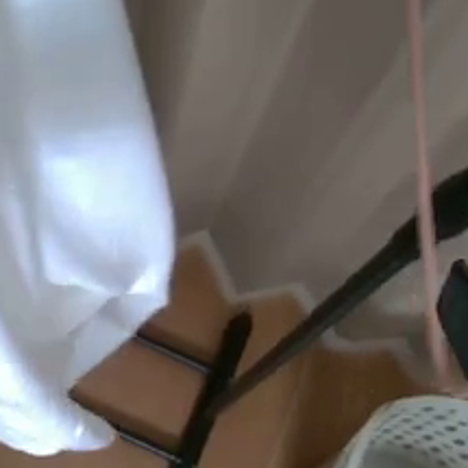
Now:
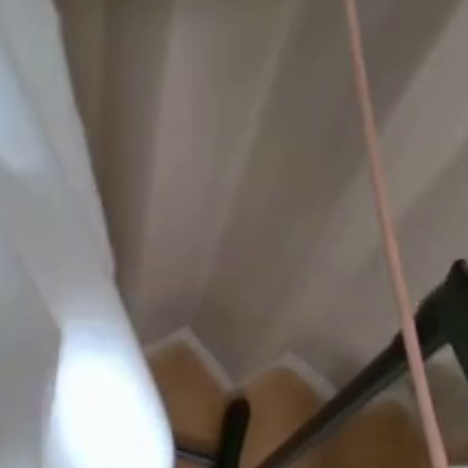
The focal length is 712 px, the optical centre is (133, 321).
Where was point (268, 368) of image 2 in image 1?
[275, 292]
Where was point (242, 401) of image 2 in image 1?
[246, 316]
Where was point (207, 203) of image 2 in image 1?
[237, 106]
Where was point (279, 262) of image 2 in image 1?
[300, 175]
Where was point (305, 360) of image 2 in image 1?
[311, 291]
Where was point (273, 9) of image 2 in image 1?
out of view
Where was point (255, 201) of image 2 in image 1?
[284, 109]
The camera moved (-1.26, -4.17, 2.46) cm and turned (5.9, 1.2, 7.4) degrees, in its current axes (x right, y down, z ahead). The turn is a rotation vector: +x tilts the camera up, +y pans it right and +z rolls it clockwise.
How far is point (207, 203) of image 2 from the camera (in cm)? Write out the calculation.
Match in image 1: (237, 106)
Lens distortion: small
With the camera's turn undone = (237, 106) rotated by (-5.9, -1.2, -7.4) degrees = (196, 174)
Disparity in y = 174 - 203 = -29 px
Pixels from centre = 174 - 321 = -147 px
Depth = (focal length * move down - pixels from centre * move ahead) / disparity = (712 * (-4.17) - (-147) * 2.46) / (-29) = (-2969.04 - (-361.62)) / (-29) = -2607.42 / (-29) = 89.9 cm
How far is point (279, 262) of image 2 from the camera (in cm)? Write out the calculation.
Match in image 1: (300, 175)
Lens distortion: small
With the camera's turn undone = (300, 175) rotated by (-5.9, -1.2, -7.4) degrees = (267, 232)
Disparity in y = 232 - 262 = -30 px
Pixels from centre = 232 - 321 = -89 px
Depth = (focal length * move down - pixels from centre * move ahead) / disparity = (712 * (-4.17) - (-89) * 2.46) / (-30) = (-2969.04 - (-218.94)) / (-30) = -2750.1 / (-30) = 91.7 cm
